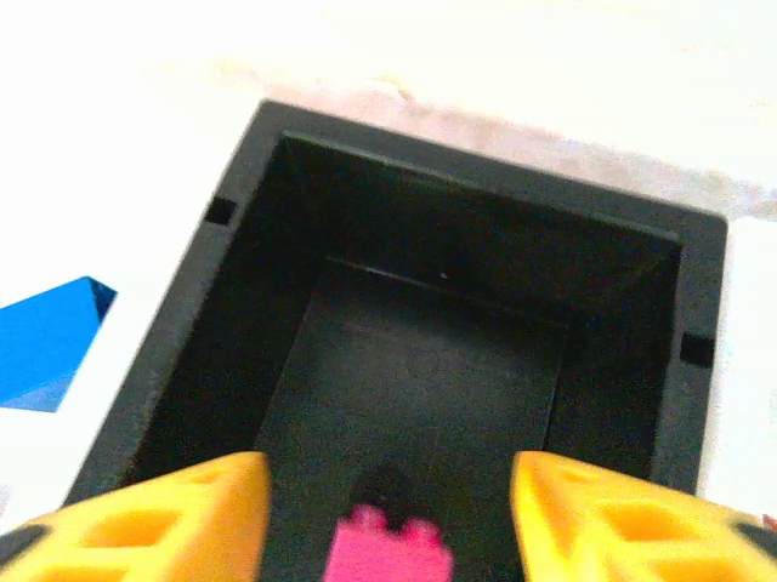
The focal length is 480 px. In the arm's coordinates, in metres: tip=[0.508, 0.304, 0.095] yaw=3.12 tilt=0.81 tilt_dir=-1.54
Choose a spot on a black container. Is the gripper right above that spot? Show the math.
Black container: pixel (430, 309)
Spot straight below the gripper: (401, 475)
Error right in the picture ≈ 0.012 m
Error up in the picture ≈ 0.060 m
Picture right, in the arm's axes = (cos(yaw), sin(yaw)) = (cos(3.12), sin(3.12)) = (-1.000, 0.022)
Picture up, in the arm's axes = (-sin(yaw), cos(yaw)) = (-0.022, -1.000)
Move = error right × picture right + error up × picture up = 0.012 × (-1.000, 0.022) + 0.060 × (-0.022, -1.000) = (-0.013, -0.060) m
New position = tip + move = (0.508, 0.304) + (-0.013, -0.060) = (0.495, 0.244) m
Length of the move = √((-0.013)² + (-0.060)²) = 0.061 m
Lined up (within 0.02 m)? 0.061 ≥ 0.02, so no
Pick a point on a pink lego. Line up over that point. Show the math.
Pink lego: pixel (368, 552)
Spot straight below the gripper: (401, 475)
Error right in the picture ≈ -0.009 m
Error up in the picture ≈ -0.020 m
Picture right, in the arm's axes = (cos(yaw), sin(yaw)) = (cos(3.12), sin(3.12)) = (-1.000, 0.022)
Picture up, in the arm's axes = (-sin(yaw), cos(yaw)) = (-0.022, -1.000)
Move = error right × picture right + error up × picture up = -0.009 × (-1.000, 0.022) + (-0.020) × (-0.022, -1.000) = (0.009, 0.020) m
New position = tip + move = (0.508, 0.304) + (0.009, 0.020) = (0.517, 0.324) m
Length of the move = √(0.009² + 0.020²) = 0.022 m
Already lined up (within 0.02 m)? 0.022 ≥ 0.02, so no
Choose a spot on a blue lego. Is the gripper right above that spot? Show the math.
Blue lego: pixel (50, 327)
Spot straight below the gripper: (401, 475)
Error right in the picture ≈ -0.114 m
Error up in the picture ≈ 0.046 m
Picture right, in the arm's axes = (cos(yaw), sin(yaw)) = (cos(3.12), sin(3.12)) = (-1.000, 0.022)
Picture up, in the arm's axes = (-sin(yaw), cos(yaw)) = (-0.022, -1.000)
Move = error right × picture right + error up × picture up = -0.114 × (-1.000, 0.022) + 0.046 × (-0.022, -1.000) = (0.113, -0.049) m
New position = tip + move = (0.508, 0.304) + (0.113, -0.049) = (0.621, 0.255) m
Length of the move = √(0.113² + (-0.049)²) = 0.123 m
Lined up (within 0.02 m)? 0.123 ≥ 0.02, so no
